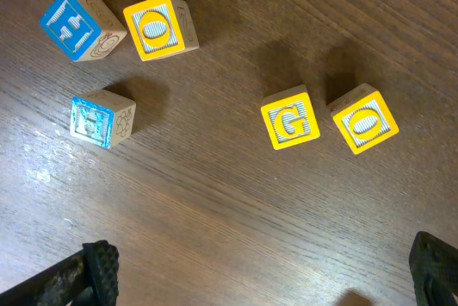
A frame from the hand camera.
**Question:** The blue block near [68, 24] gets reached by a sideways scan starting at the image centre if the scan goes which way, left or right?
Options: right | left
**Answer:** left

**Question:** To tow the blue block near [68, 24] further from the centre of the photo, which side of it should the rope be tied to, right or left?
Options: left | right
**Answer:** left

